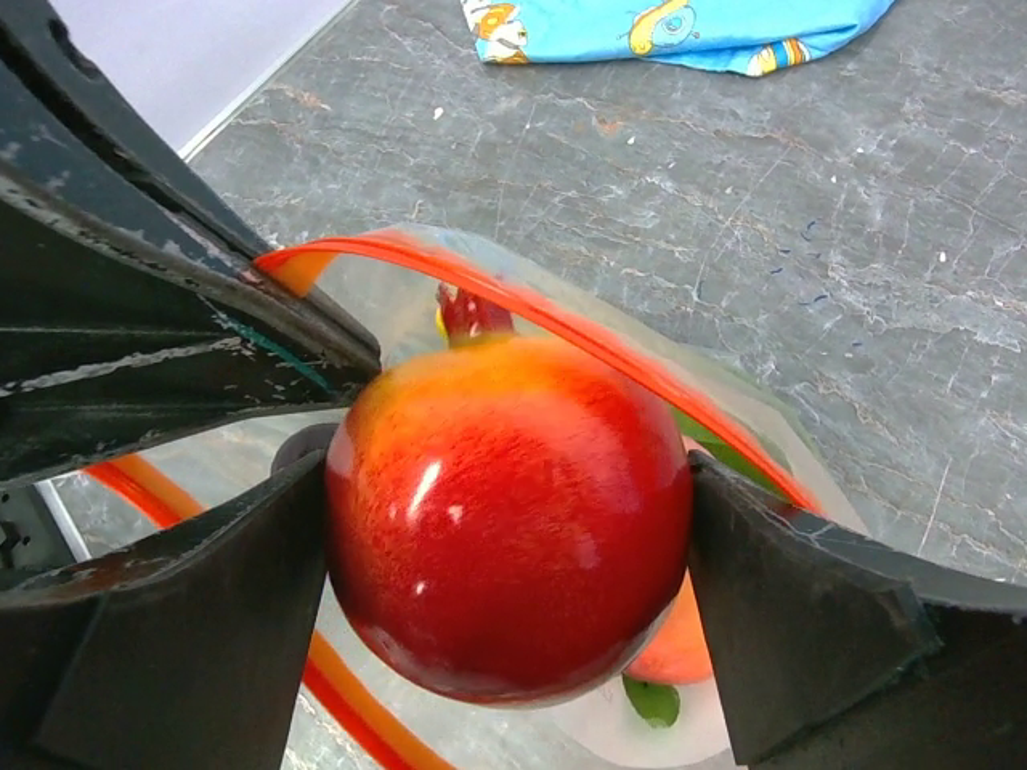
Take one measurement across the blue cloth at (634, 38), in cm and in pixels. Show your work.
Real size ≈ 24.6 cm
Opposite edges: (477, 38), (851, 38)
Apparent size = 851 − 477 = 374 px
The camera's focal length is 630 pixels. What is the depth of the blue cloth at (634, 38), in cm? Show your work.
Distance from the camera = focal length × real size / apparent size = 630 × 24.6 / 374 = 41.4 cm
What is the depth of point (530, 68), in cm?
44.0
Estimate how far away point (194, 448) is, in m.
0.405
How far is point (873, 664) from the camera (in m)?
0.070
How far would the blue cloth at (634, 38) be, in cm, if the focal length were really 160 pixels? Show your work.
Distance from the camera = focal length × real size / apparent size = 160 × 24.6 / 374 = 10.5 cm
